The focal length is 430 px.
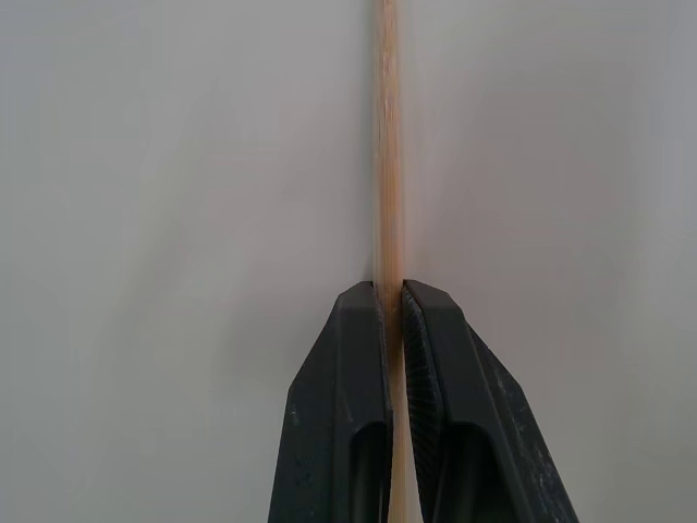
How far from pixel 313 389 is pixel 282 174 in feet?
0.189

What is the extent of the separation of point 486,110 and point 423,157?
0.019 meters

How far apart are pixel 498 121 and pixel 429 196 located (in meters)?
0.025

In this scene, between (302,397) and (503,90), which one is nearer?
(302,397)

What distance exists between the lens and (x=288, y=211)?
0.342ft

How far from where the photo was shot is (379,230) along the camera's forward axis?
0.332 ft

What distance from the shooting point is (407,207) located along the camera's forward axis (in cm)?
10.2

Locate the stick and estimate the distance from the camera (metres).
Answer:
(386, 130), 0.101 metres

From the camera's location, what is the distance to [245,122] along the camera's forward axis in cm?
10.7

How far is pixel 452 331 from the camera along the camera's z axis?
0.238ft

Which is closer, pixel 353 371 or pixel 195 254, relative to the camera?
pixel 353 371

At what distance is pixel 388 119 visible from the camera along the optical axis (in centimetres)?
10.1

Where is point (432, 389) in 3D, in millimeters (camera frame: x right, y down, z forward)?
(13, 19, 65)

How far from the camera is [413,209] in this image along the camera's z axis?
102 mm

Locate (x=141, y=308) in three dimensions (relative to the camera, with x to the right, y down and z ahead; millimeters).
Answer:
(-50, 11, 105)

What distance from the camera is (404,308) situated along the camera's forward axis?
0.090 m

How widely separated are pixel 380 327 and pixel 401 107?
0.189 ft
